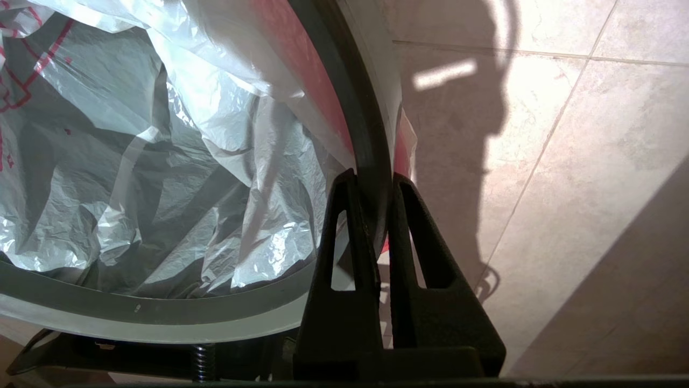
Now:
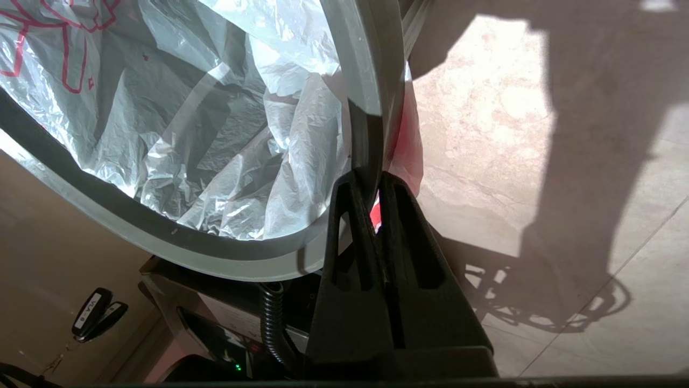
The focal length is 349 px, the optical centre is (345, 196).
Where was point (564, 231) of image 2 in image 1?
[447, 240]
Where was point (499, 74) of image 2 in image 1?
hidden
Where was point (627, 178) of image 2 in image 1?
[480, 191]
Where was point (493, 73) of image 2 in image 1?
hidden
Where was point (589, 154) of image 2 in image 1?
[453, 176]
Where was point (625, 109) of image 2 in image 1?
[470, 141]
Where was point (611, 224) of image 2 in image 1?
[477, 228]
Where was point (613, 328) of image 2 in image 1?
[493, 312]
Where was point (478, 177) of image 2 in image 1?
hidden
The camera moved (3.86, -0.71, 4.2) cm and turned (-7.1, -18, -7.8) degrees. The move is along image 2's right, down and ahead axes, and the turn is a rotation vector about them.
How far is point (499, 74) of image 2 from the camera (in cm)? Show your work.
In image 1: hidden, so can't triangulate
Depth ≈ 34.1 cm
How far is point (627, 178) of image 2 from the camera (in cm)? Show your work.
In image 1: (480, 191)
Lens distortion: small
Without the rotation = (480, 191) rotated by (7.1, 18, 7.8) degrees = (633, 173)
Parallax in x = 633 − 627 = 6 px, too small to triangulate
Depth ≈ 35.8 cm
